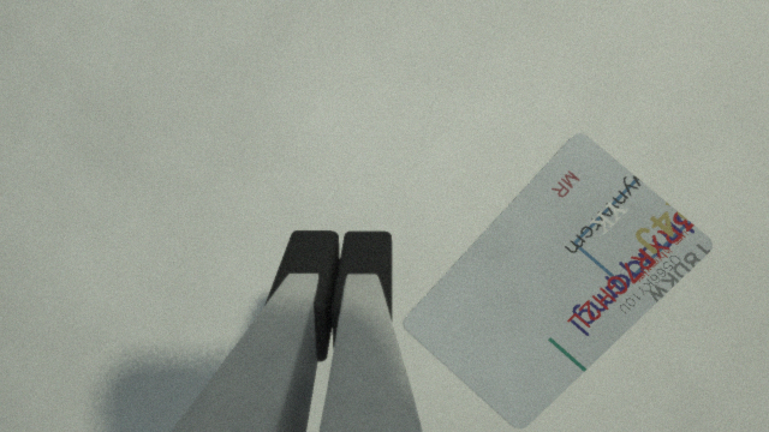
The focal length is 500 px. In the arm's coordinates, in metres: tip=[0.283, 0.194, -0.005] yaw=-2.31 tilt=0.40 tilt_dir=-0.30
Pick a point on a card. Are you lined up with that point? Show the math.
Card: at (555, 281)
Where the gripper would land: (389, 225)
Error right in the picture ≈ 0.054 m
Error up in the picture ≈ -0.017 m
Picture right, in the arm's axes = (cos(yaw), sin(yaw)) = (cos(-2.31), sin(-2.31)) = (-0.674, -0.739)
Picture up, in the arm's axes = (-sin(yaw), cos(yaw)) = (0.739, -0.674)
Move = error right * picture right + error up * picture up = 0.054 * (-0.674, -0.739) + (-0.017) * (0.739, -0.674) = (-0.049, -0.028) m
New position = tip + move = (0.283, 0.194) + (-0.049, -0.028) = (0.234, 0.166) m
Distance to move = sqrt((-0.049)^2 + (-0.028)^2) = 0.056 m
Lined up (within 0.02 m)? 0.056 >= 0.02, so no
